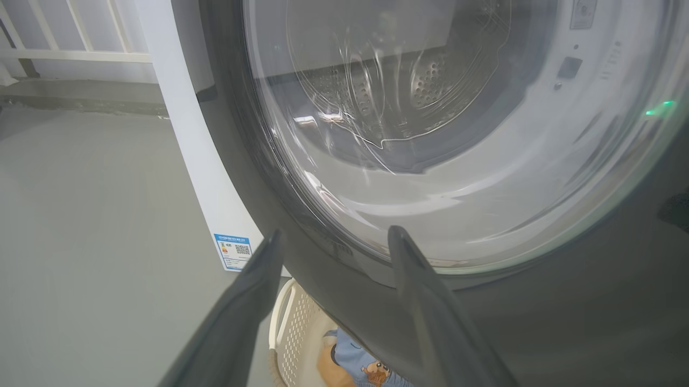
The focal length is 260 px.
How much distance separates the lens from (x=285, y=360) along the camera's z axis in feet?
1.25

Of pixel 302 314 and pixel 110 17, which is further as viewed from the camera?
pixel 110 17

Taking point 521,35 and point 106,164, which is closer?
point 521,35

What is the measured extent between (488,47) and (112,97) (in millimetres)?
1534

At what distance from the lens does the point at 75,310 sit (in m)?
0.50

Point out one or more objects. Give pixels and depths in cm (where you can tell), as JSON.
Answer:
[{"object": "door glass", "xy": [430, 135]}, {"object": "clothes", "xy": [354, 359], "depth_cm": 38.5}, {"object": "basket", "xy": [293, 333], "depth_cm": 42.8}]

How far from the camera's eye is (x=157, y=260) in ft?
1.97

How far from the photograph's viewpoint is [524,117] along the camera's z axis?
340 millimetres

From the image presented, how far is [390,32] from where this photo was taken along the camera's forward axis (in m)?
0.32

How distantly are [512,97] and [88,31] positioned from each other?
1629mm

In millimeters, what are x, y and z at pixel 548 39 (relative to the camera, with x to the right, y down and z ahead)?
(226, -187, 289)

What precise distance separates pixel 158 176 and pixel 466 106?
2.999 ft

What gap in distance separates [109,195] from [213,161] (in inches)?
24.31

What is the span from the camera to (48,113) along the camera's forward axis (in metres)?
1.16

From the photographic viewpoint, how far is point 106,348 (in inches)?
17.80

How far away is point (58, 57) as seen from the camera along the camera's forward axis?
1131 millimetres

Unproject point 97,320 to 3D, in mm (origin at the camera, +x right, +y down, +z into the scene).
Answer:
(-474, 218, 488)
